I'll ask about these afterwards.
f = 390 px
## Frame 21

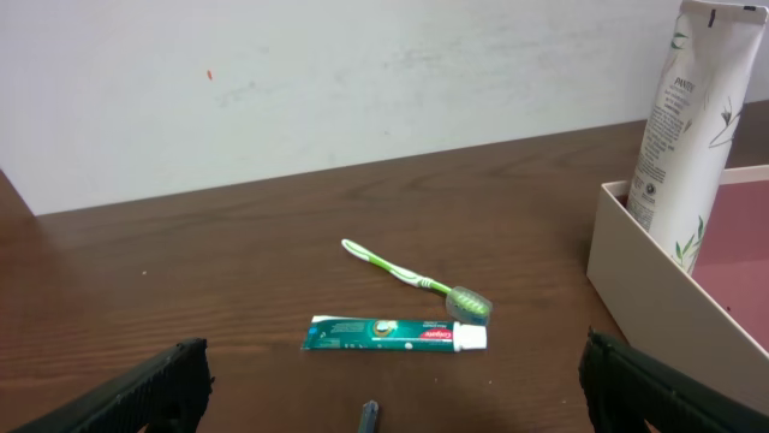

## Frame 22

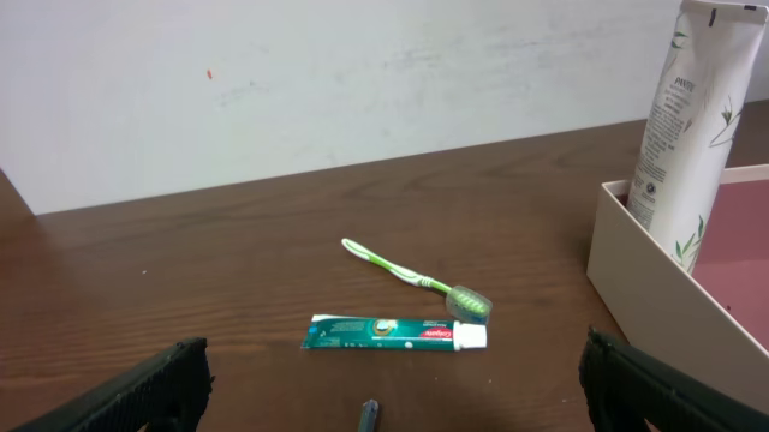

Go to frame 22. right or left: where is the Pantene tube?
right
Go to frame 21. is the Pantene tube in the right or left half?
right
